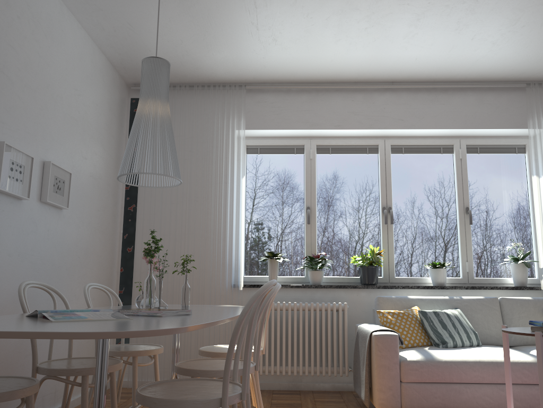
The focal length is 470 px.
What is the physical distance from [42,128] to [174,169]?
1489 millimetres

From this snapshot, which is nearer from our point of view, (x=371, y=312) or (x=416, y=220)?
(x=371, y=312)

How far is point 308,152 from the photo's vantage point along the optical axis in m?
4.82

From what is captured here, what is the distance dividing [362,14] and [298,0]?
1.67ft

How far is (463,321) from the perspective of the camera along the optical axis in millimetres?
3726

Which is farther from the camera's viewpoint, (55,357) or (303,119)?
(303,119)

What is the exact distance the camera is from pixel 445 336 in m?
3.55

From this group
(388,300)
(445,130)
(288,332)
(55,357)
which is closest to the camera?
(55,357)

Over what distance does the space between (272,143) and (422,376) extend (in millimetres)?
2681

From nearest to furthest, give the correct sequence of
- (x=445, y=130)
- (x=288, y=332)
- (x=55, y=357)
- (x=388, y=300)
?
(x=55, y=357), (x=388, y=300), (x=288, y=332), (x=445, y=130)

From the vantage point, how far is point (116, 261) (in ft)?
14.6

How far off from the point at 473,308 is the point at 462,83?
2192 millimetres

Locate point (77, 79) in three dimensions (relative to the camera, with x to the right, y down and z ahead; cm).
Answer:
(-149, -102, 362)

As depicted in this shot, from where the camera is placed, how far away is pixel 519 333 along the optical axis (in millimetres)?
2456

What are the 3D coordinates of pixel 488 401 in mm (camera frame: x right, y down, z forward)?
(1429, 1242, 3094)

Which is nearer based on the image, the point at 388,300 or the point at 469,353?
the point at 469,353

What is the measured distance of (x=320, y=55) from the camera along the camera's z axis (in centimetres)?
411

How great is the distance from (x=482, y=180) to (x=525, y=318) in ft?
4.82

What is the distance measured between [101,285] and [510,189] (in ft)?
12.9

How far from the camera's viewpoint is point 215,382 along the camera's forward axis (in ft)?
6.19

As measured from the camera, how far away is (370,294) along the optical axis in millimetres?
4356

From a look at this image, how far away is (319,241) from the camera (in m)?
4.70

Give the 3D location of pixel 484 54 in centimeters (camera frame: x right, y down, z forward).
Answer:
(184, -136, 407)
